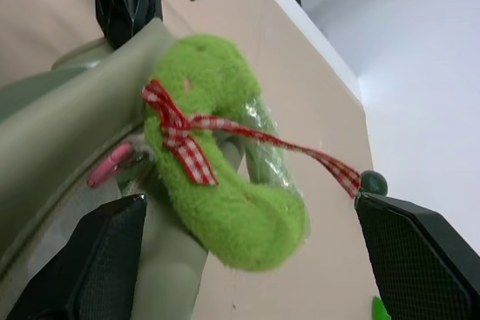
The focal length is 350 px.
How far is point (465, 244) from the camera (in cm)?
6.8
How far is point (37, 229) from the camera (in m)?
0.089
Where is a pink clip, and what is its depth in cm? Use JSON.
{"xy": [107, 168], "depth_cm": 11.2}
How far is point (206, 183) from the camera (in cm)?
10.9
